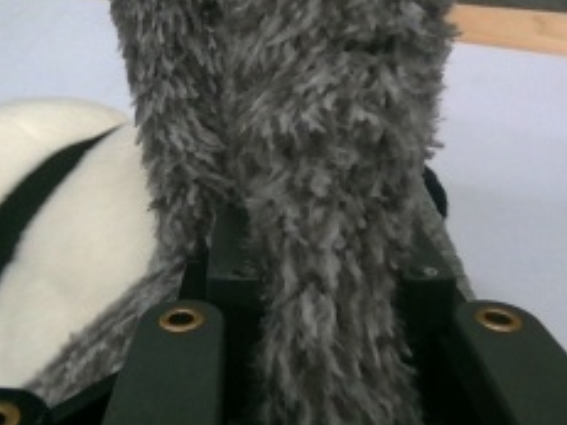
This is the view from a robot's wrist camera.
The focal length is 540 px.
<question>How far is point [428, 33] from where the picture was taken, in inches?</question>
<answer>3.0</answer>
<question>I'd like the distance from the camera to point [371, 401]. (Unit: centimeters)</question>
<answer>7.2</answer>
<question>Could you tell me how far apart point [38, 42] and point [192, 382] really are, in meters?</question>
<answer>0.481</answer>
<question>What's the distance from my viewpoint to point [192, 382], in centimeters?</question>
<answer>6.1</answer>
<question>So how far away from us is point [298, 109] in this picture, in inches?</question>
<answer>3.0</answer>
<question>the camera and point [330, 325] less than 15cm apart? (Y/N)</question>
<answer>Y</answer>
